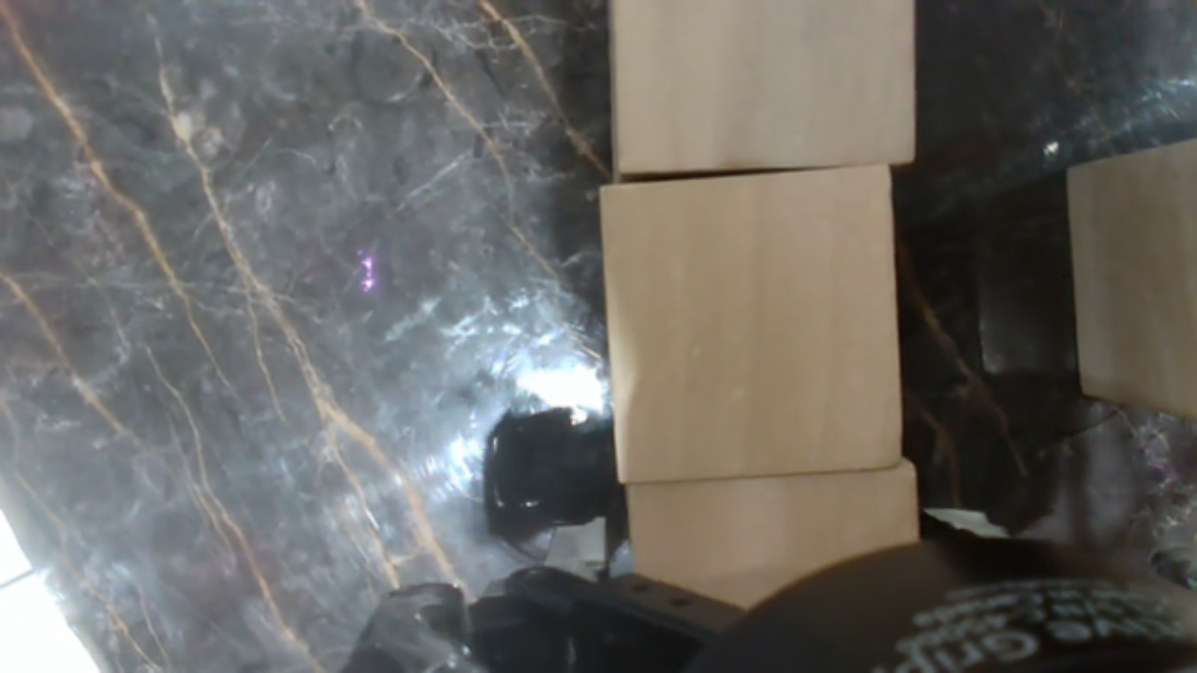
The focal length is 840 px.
How far away does the block at (745, 255) sit from the point where this was shot in meters? Reply in plain English.
The z-distance from the camera to the block at (745, 255) is 0.167 meters.
is the block at (745, 255) thinner than 0.13 meters across
yes
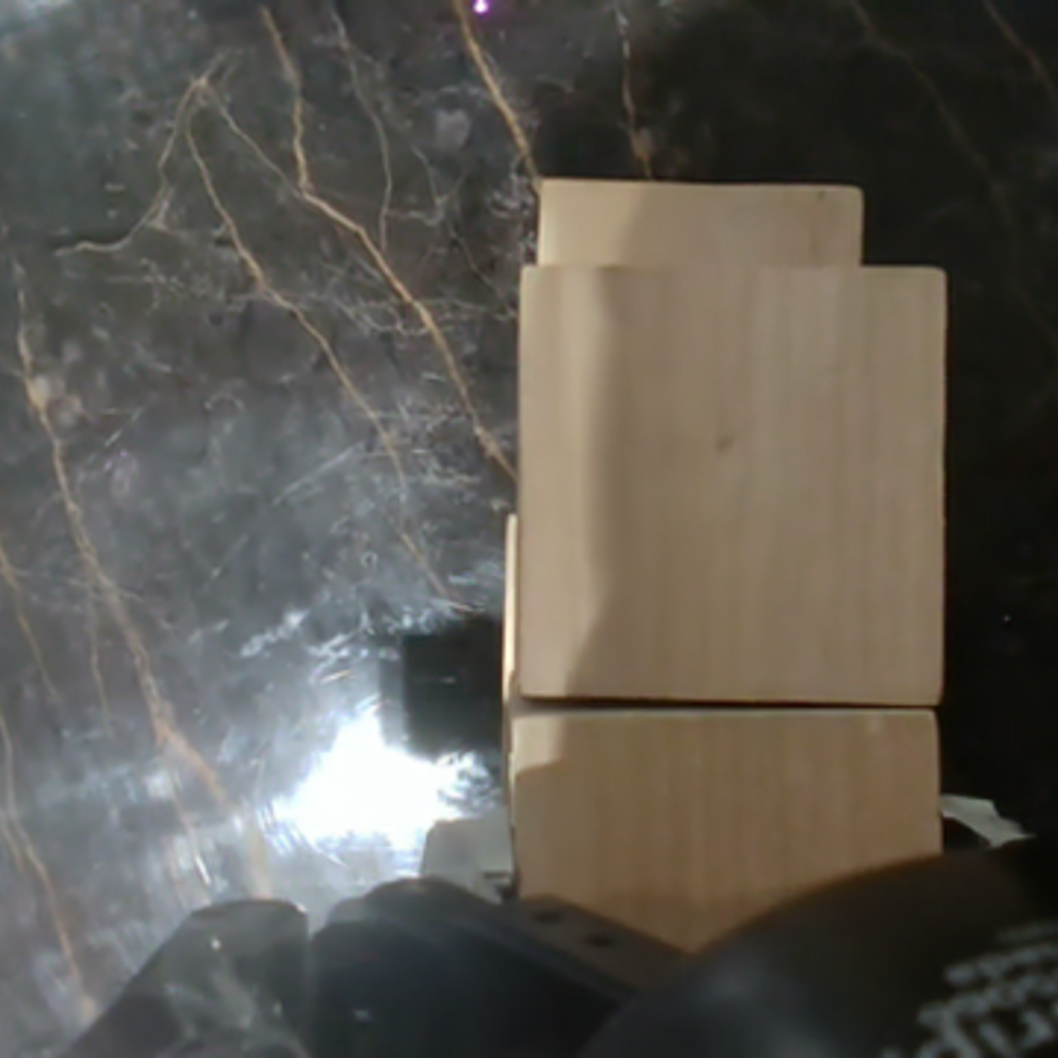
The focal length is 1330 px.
How far away does the block at (733, 392) sit from the point where this was shot in meters? Reply in plain English.
The z-distance from the camera to the block at (733, 392) is 0.183 meters.
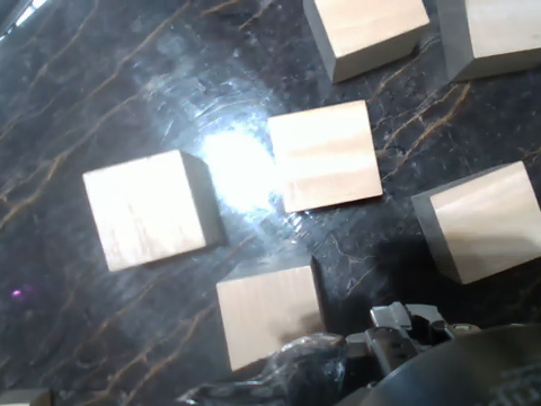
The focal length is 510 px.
How far away does the block at (482, 223) sit from the point where this was shot in meters? Reply in plain English.
The z-distance from the camera to the block at (482, 223) is 0.309 meters.
